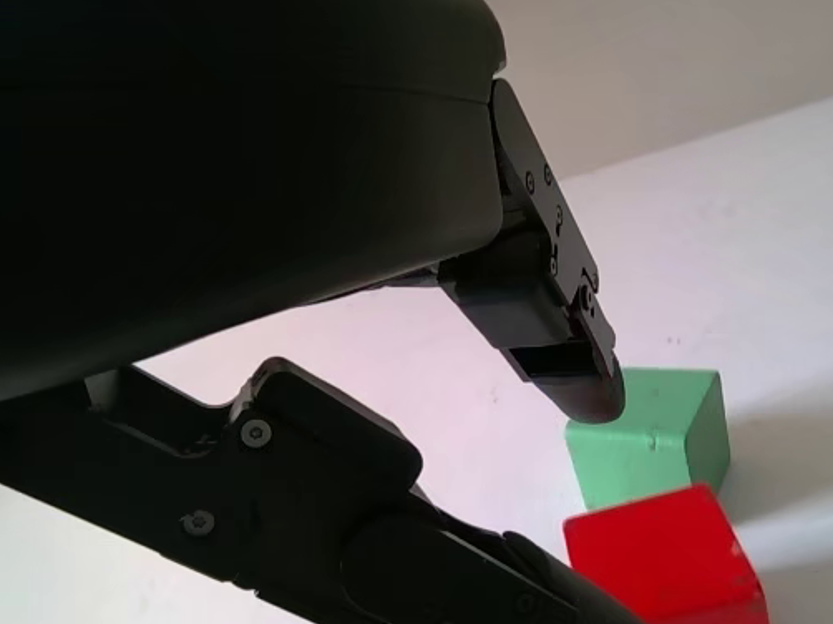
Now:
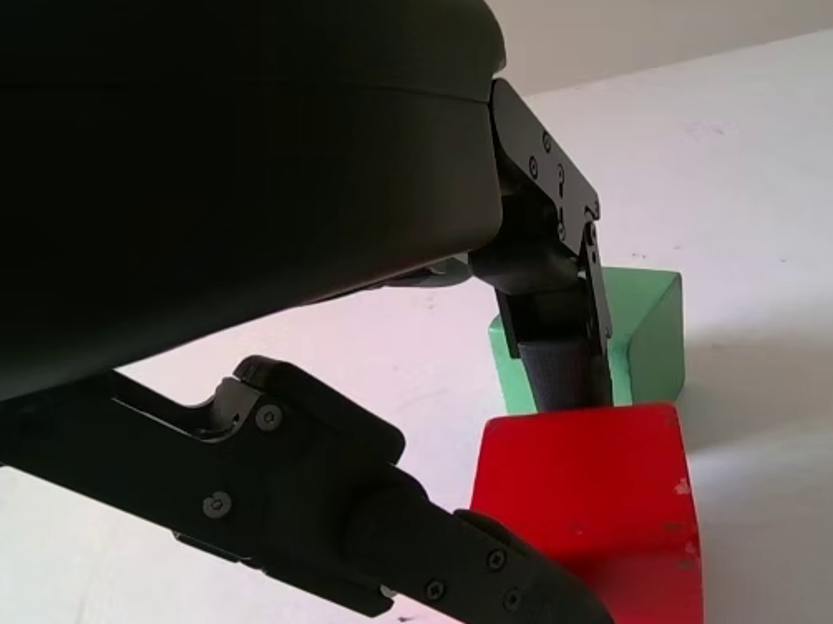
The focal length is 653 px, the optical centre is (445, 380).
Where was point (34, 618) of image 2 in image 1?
out of view
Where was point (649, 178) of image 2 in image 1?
[672, 263]
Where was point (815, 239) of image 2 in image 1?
[828, 316]
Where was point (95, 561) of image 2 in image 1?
out of view
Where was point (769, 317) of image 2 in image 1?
[796, 393]
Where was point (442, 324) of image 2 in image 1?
[508, 417]
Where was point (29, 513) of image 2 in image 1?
[173, 616]
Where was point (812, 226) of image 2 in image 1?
[824, 303]
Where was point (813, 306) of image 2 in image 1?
out of view
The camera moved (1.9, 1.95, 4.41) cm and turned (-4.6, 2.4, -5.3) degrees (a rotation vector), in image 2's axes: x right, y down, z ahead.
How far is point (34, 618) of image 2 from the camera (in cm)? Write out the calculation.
Same point in image 1: out of view, so can't triangulate
Depth by eye ~ 21.3 cm
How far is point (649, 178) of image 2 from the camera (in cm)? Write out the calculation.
Same point in image 1: (672, 263)
Lens distortion: small
With the camera's turn undone = (672, 263) rotated by (4.6, -2.4, 5.3) degrees = (657, 231)
Shift in y = 231 - 178 = 53 px
Pixels from centre = 231 - 380 = -149 px
Depth = (focal length * move down - pixels from centre * move ahead) / shift = (653 * 1.95 - (-149) * 4.41) / 53 = (1273.35 - (-657.09)) / 53 = 1930.44 / 53 = 36.4 cm
